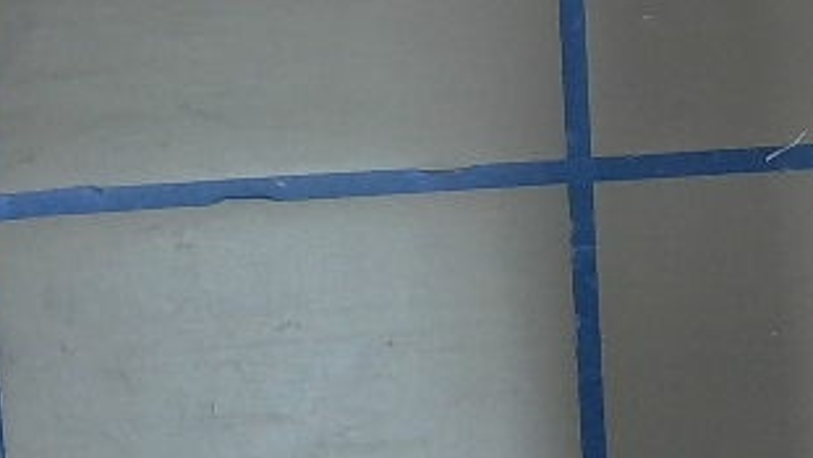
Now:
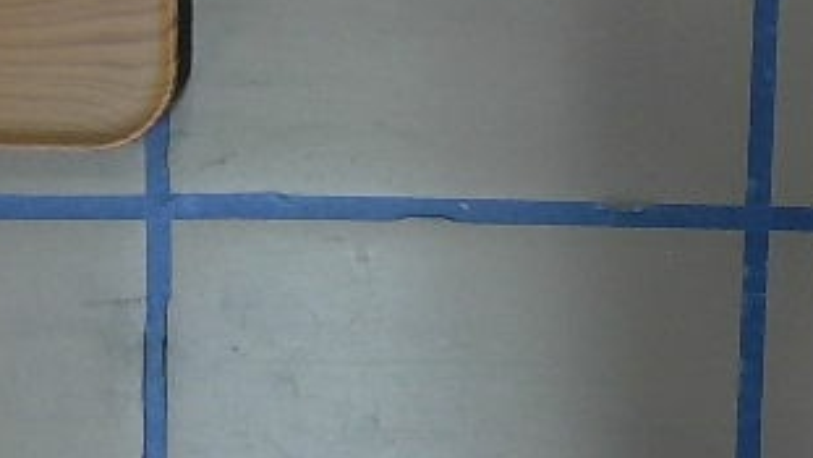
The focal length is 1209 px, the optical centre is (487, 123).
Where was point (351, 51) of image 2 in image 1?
[151, 35]
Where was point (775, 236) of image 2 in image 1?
[599, 187]
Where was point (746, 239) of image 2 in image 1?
[570, 193]
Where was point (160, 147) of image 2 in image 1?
out of view
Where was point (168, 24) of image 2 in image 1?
out of view
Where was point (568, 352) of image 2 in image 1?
[401, 322]
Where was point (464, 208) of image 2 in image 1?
[281, 185]
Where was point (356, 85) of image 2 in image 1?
[160, 70]
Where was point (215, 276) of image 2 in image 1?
[36, 276]
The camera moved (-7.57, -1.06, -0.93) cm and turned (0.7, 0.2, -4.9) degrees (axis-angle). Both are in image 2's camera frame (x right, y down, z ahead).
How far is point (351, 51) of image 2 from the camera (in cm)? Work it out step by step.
Match in image 1: (151, 35)
Lens distortion: small
Without the rotation = (151, 35) rotated by (-0.7, -0.2, 4.9) degrees = (155, 21)
Parallax in x = 155 - 351 = -196 px
Pixels from centre = 155 - 487 = -332 px
Depth = (focal length · move right - pixels from centre · move ahead) / parallax = (1209 · (-7.57) - (-332) · (-0.93)) / (-196) = (-9152.13 - 308.76) / (-196) = -9460.89 / (-196) = 48.3 cm
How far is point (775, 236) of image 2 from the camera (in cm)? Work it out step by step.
Match in image 1: (599, 187)
Lens distortion: small
Without the rotation = (599, 187) rotated by (-0.7, -0.2, 4.9) degrees = (588, 211)
Parallax in x = 588 - 775 = -187 px
Pixels from centre = 588 - 487 = 101 px
Depth = (focal length · move right - pixels from centre · move ahead) / parallax = (1209 · (-7.57) - 101 · (-0.93)) / (-187) = (-9152.13 - (-93.93)) / (-187) = -9058.2 / (-187) = 48.4 cm
